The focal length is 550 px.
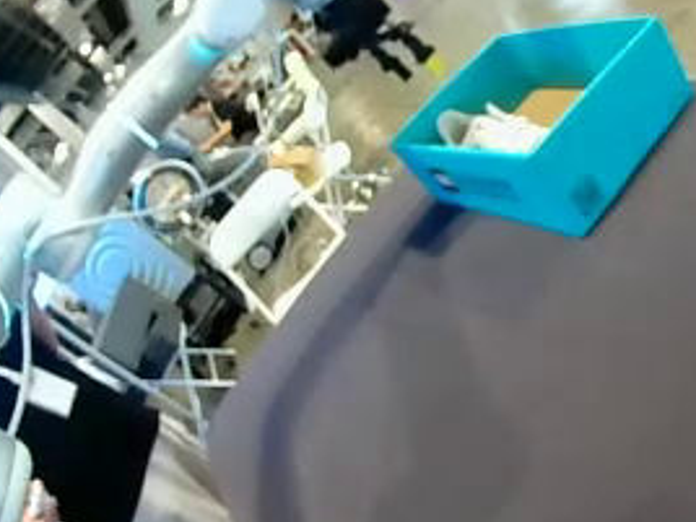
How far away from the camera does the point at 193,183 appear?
11.346ft

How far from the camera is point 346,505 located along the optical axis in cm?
65.4

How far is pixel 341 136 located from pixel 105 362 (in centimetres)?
283.4

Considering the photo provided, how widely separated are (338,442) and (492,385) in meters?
0.260

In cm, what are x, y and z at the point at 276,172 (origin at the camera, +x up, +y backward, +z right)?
(33.2, -205.4, -28.1)

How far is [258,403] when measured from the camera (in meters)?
0.999

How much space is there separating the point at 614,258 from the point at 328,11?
50.4 centimetres

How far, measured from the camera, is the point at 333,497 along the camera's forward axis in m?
0.680

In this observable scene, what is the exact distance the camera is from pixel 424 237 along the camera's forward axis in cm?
91.1

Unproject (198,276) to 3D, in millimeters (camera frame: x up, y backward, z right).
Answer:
(-71, -3565, -1005)

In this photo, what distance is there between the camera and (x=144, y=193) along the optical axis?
3303 millimetres

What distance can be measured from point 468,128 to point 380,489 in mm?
571

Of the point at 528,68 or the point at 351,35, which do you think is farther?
the point at 528,68

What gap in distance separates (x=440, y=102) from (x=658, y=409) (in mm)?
659

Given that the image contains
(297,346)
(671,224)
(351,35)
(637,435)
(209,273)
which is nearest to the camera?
(637,435)

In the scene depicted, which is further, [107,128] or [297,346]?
[297,346]

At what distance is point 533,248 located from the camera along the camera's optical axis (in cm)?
68.7

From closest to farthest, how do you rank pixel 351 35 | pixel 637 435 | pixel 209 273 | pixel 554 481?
1. pixel 637 435
2. pixel 554 481
3. pixel 351 35
4. pixel 209 273

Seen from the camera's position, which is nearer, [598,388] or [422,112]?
[598,388]

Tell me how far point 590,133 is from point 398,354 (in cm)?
39.3

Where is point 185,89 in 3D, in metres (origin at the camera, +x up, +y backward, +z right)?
(0.247, -0.747, -0.248)

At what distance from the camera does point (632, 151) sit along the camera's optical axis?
628 mm

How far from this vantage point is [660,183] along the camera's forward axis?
0.593 metres
